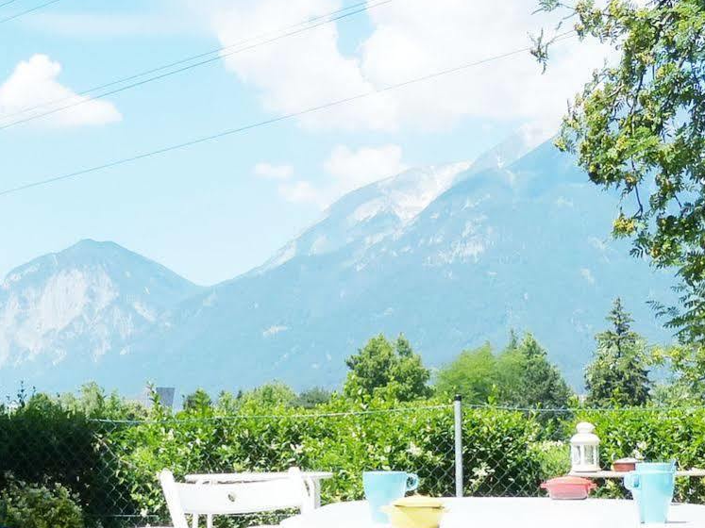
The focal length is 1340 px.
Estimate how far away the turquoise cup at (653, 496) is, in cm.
335.9
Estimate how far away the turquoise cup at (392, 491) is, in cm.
369.1
